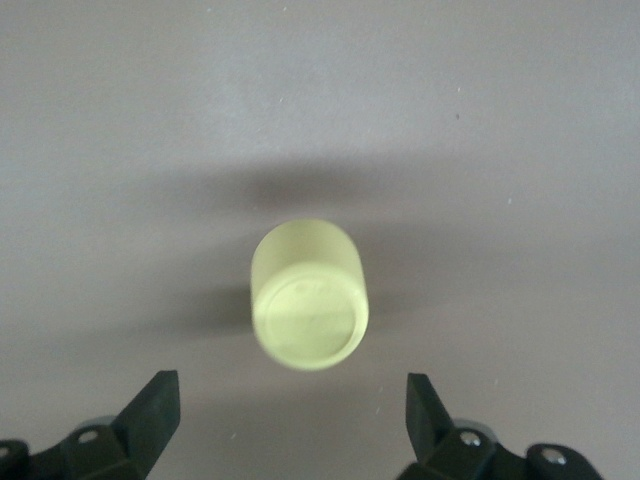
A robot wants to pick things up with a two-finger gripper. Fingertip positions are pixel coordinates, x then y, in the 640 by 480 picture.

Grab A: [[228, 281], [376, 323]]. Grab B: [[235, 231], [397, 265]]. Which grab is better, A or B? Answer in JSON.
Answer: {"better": "A", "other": "slips"}

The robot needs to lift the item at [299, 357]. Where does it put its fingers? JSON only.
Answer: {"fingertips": [[234, 295], [378, 288]]}

